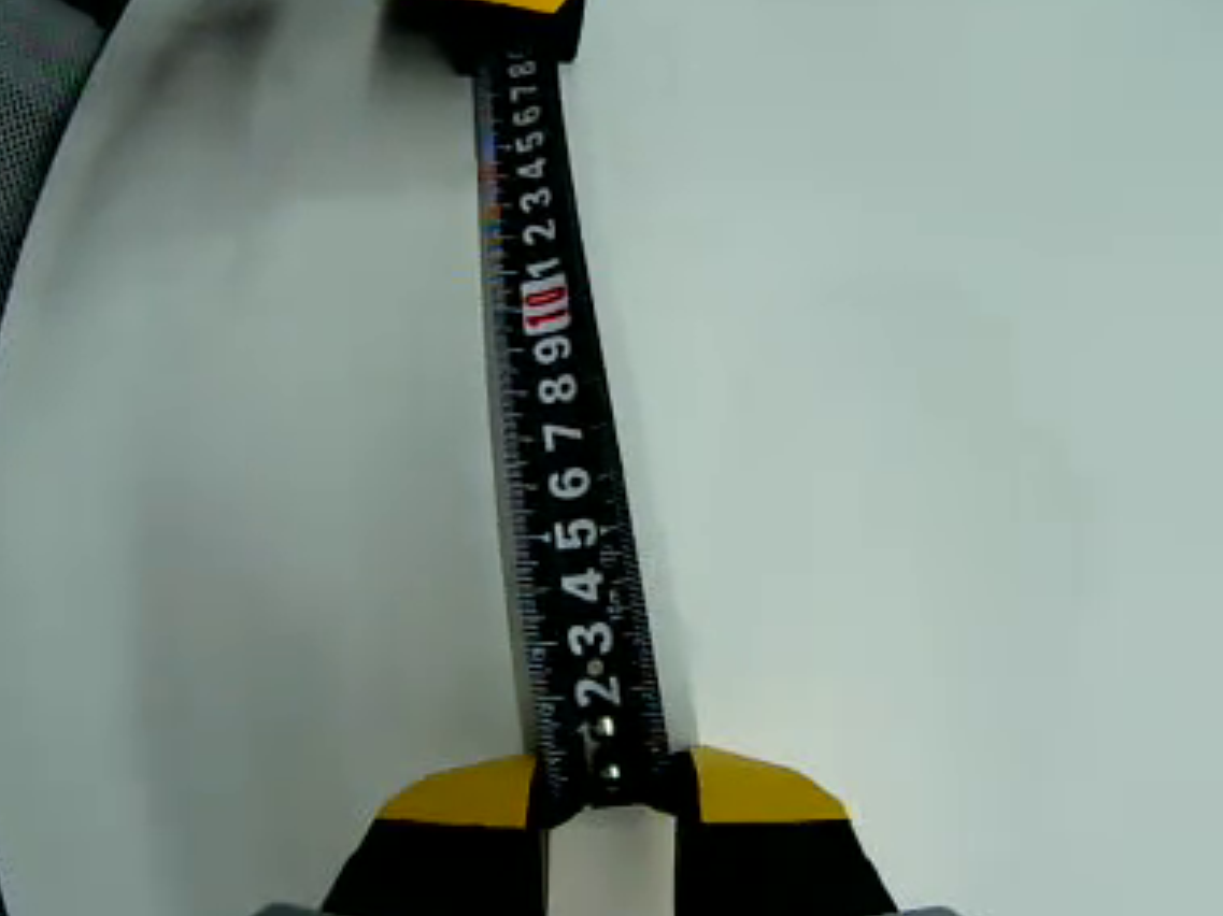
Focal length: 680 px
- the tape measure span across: 2.3 cm
